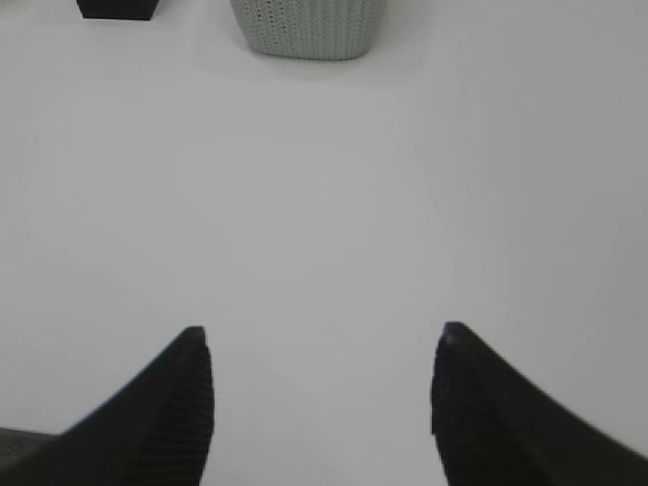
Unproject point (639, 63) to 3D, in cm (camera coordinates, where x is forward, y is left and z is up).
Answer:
(51.3, -29.3, 16.7)

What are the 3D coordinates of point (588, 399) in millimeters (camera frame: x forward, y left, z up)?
(336, -157, -93)

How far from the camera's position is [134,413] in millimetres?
85

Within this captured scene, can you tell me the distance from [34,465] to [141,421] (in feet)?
0.049

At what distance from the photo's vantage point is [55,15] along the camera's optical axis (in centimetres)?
57.3

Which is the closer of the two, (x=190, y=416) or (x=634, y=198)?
(x=190, y=416)

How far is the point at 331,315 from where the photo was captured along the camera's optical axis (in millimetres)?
369

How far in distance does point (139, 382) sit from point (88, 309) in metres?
0.308

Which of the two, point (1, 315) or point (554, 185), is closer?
point (1, 315)

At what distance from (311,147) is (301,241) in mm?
96

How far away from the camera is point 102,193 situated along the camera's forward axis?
1.415 ft

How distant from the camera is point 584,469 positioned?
6.9cm

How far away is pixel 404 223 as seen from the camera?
412mm

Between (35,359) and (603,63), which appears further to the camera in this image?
(603,63)

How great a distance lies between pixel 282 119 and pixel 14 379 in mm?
278

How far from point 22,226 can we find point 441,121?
343 millimetres

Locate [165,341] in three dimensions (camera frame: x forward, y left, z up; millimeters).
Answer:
(360, 102, -63)

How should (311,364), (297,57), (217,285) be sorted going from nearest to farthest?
(311,364), (217,285), (297,57)

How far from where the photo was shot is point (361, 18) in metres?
0.484

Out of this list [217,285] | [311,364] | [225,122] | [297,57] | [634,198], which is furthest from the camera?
[297,57]

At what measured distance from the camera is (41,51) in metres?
0.537

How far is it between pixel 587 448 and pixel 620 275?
0.352 metres

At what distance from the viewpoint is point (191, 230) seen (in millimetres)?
409
